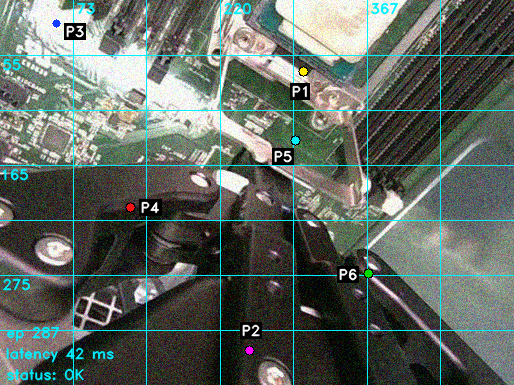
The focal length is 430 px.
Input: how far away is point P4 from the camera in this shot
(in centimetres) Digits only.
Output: 9.0
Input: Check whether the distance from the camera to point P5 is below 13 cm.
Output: No
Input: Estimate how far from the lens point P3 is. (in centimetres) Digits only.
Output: 17.0
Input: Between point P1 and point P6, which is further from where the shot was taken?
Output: point P1
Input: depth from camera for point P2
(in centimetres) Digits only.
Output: 6.5
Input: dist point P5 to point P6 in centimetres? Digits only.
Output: 10.3
